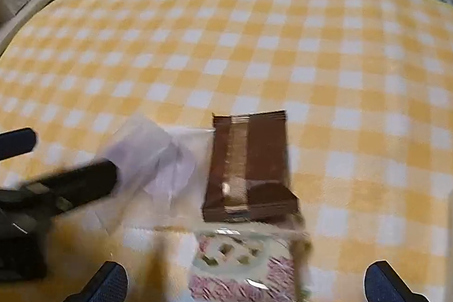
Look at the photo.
Teleop here, how wide is the brown chocolate packet at column 249, row 172 so I can set the jaws? Answer in a sentence. Answer: I'd say 1.8 inches.
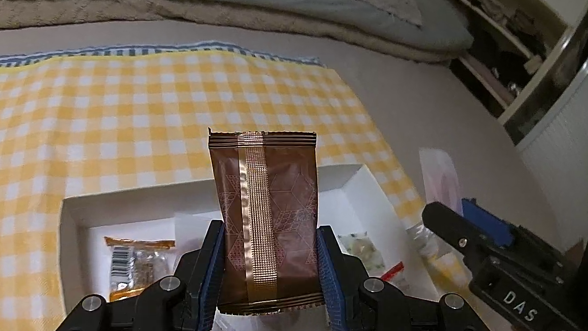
Teleop here, how wide is the brown foil-wrapped snack bar at column 263, row 172 so I can set the jaws? Answer in a sentence. Answer: I'd say 1.5 inches.
